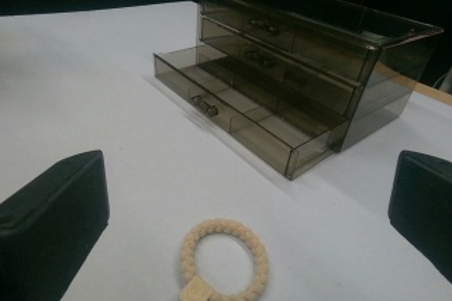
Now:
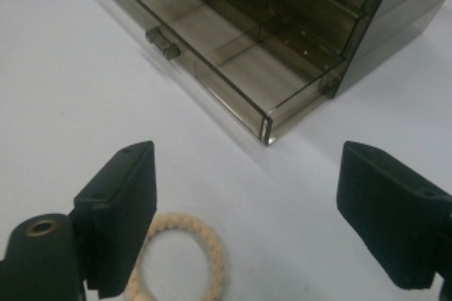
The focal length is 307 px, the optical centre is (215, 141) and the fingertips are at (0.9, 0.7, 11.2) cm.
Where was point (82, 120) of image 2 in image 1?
[136, 154]
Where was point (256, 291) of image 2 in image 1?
[297, 283]
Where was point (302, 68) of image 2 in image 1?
[312, 130]
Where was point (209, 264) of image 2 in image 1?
[253, 258]
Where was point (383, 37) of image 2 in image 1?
[372, 108]
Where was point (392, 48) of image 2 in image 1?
[378, 122]
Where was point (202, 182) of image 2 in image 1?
[240, 202]
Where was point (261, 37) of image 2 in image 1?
[279, 108]
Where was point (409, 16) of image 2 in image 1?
[388, 97]
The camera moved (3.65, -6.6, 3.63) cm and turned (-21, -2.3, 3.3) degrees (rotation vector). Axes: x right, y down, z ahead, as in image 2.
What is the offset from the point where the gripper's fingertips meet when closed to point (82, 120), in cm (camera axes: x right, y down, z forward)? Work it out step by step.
In image 1: (136, 154)
Lens distortion: small
Without the rotation = (136, 154) rotated by (21, 2.3, -3.3) degrees = (143, 43)
Parallax in y = 43 - 120 = -77 px
Pixels from centre = 43 - 141 = -98 px
Depth = (focal length * move down - pixels from centre * move ahead) / parallax = (307 * (-6.6) - (-98) * 3.63) / (-77) = (-2026.2 - (-355.74)) / (-77) = -1670.46 / (-77) = 21.7 cm
Right of the camera = (x - centre x) * depth / focal length = (82 - 215) * 21.7 / 307 = -9.4 cm
Down from the camera = (y - centre y) * depth / focal length = (120 - 141) * 21.7 / 307 = -1.5 cm
Offset = (right, down, depth) - fingertips = (-9.4, -1.5, 21.7) - (0.9, 0.7, 11.2) = (-10.3, -2.2, 10.5) cm
If I closed now, would that point be between the fingertips? no
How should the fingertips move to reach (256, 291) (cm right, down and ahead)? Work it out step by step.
In image 1: (297, 283)
Lens distortion: small
Without the rotation = (297, 283) rotated by (21, 2.3, -3.3) degrees = (307, 158)
Parallax in y = 158 - 291 = -133 px
Pixels from centre = 158 - 141 = 17 px
Depth = (focal length * move down - pixels from centre * move ahead) / parallax = (307 * (-6.6) - 17 * 3.63) / (-133) = (-2026.2 - 61.71) / (-133) = -2087.91 / (-133) = 15.7 cm
Right of the camera = (x - centre x) * depth / focal length = (256 - 215) * 15.7 / 307 = 2.1 cm
Down from the camera = (y - centre y) * depth / focal length = (291 - 141) * 15.7 / 307 = 7.7 cm
Offset = (right, down, depth) - fingertips = (2.1, 7.7, 15.7) - (0.9, 0.7, 11.2) = (1.2, 7.0, 4.5) cm
If I closed now, would that point be between the fingertips? no
